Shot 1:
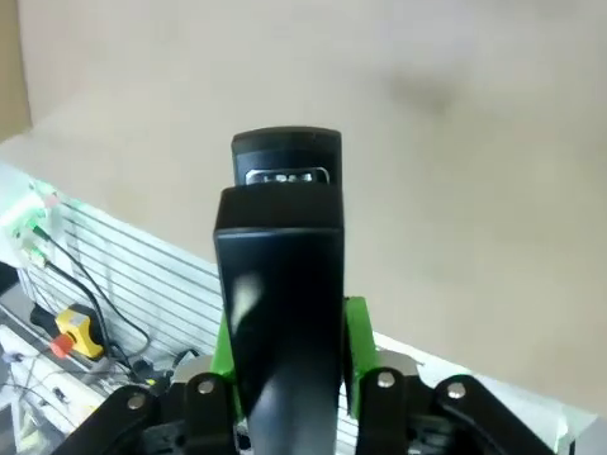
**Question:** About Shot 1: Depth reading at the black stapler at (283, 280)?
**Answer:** 4.0 inches.

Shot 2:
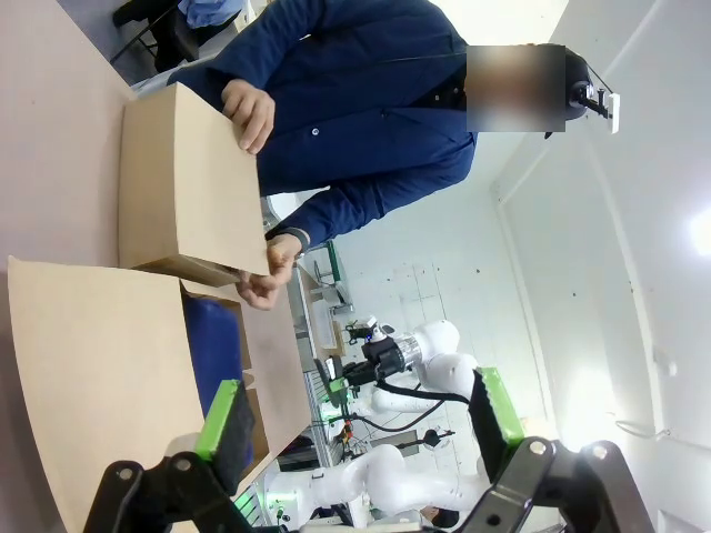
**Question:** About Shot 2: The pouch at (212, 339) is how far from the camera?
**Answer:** 16.3 inches.

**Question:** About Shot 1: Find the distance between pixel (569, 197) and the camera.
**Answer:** 8.7 inches.

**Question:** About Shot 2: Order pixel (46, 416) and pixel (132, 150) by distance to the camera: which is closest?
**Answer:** Pixel (46, 416).

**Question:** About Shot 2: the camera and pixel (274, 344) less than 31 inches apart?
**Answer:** No.

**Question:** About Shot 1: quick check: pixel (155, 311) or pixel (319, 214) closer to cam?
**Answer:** Pixel (319, 214).

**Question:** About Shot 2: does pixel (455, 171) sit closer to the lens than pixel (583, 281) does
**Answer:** Yes.

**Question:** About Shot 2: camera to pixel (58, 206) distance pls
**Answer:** 12.1 inches.

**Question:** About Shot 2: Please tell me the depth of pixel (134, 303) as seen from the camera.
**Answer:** 12.1 inches.

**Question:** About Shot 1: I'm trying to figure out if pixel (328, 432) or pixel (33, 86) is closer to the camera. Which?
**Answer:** Pixel (328, 432).

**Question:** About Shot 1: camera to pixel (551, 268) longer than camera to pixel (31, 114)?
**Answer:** No.

